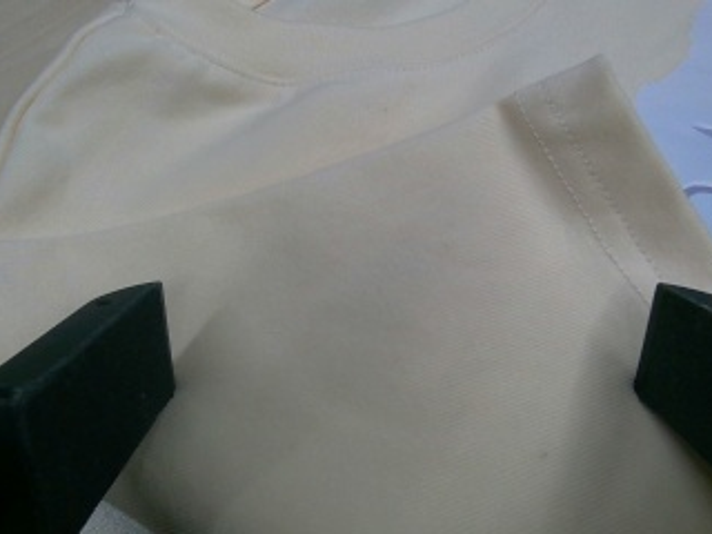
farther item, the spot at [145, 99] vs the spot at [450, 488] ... the spot at [145, 99]
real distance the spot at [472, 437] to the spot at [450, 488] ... 9 millimetres
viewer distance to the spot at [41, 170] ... 107 millimetres
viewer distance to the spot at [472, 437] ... 83 millimetres
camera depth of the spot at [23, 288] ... 95 millimetres
